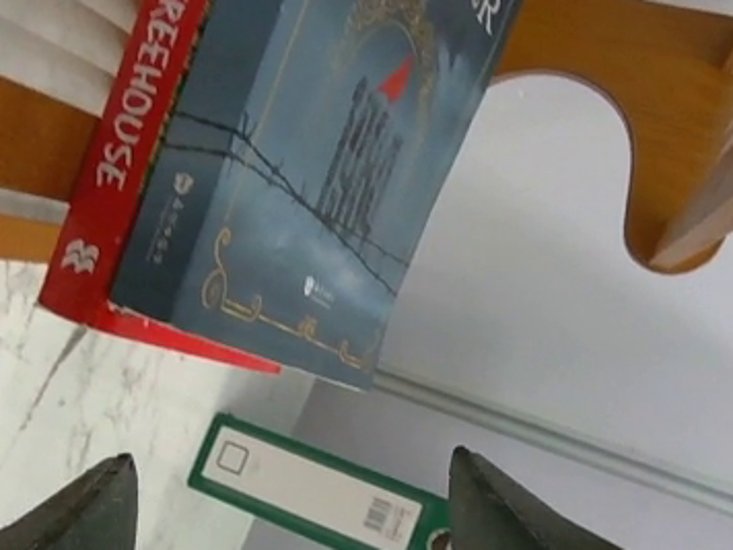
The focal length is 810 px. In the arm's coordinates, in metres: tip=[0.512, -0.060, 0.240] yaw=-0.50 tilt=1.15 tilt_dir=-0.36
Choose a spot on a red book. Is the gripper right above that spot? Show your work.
Red book: at (116, 184)
Going straight down, the gripper lands: left of the image
Error right in the image: about 0.032 m
Error up in the image: about 0.030 m
Image right, in the arm's axes = (cos(yaw), sin(yaw)) = (cos(-0.50), sin(-0.50)) = (0.878, -0.479)
Image up, in the arm's axes = (-sin(yaw), cos(yaw)) = (0.479, 0.878)
Move = error right * image right + error up * image up = 0.032 * (0.878, -0.479) + 0.030 * (0.479, 0.878) = (0.042, 0.011) m
New position = tip + move = (0.512, -0.060) + (0.042, 0.011) = (0.554, -0.049) m
Length of the move = sqrt(0.042^2 + 0.011^2) = 0.043 m
Lined up (within 0.02 m)? 0.043 >= 0.02, so no
